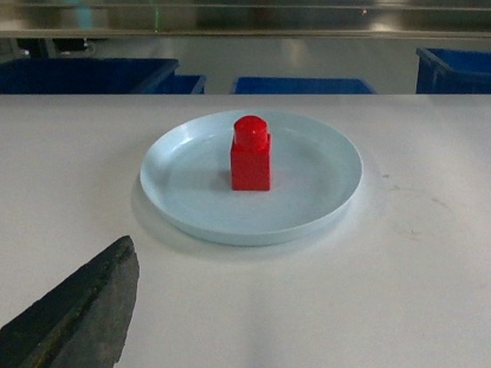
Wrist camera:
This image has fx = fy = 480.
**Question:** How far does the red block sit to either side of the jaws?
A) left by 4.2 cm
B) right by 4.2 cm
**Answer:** A)

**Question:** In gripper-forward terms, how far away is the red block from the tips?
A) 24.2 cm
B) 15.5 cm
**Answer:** A)

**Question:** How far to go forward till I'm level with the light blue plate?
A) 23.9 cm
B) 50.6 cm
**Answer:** A)

